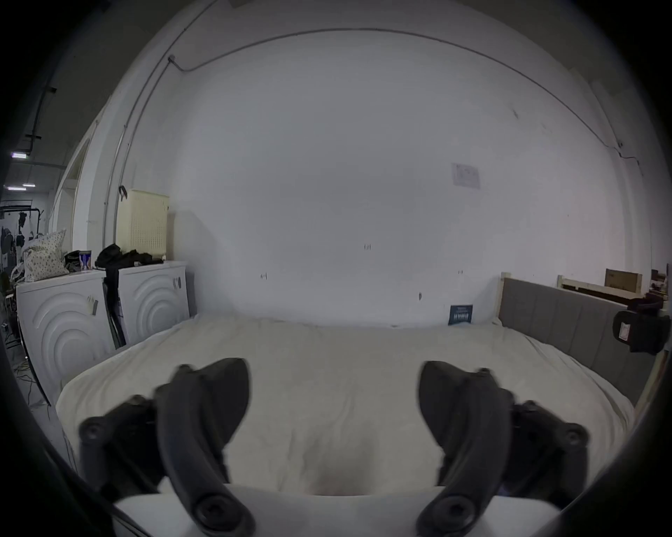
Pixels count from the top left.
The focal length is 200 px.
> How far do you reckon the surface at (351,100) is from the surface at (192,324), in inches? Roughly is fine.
Close to 69 inches.
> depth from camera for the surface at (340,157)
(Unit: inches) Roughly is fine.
44 inches or so.
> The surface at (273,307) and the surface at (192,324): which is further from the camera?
It would be the surface at (273,307).
